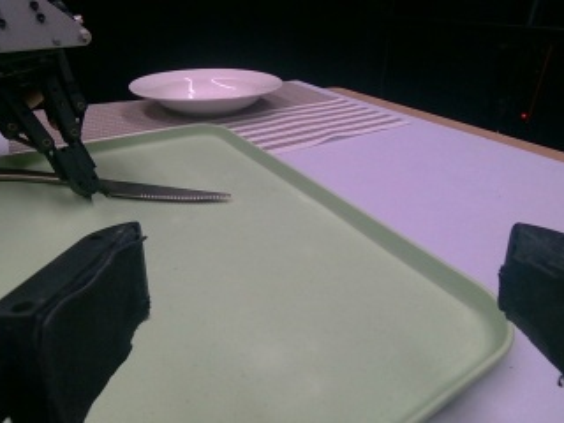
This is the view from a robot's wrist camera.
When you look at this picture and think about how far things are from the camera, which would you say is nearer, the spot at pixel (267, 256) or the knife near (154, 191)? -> The spot at pixel (267, 256).
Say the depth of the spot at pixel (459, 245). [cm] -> 26.2cm.
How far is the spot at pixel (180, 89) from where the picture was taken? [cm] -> 60.4cm.
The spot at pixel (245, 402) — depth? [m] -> 0.157m.
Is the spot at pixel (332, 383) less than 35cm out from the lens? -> Yes.
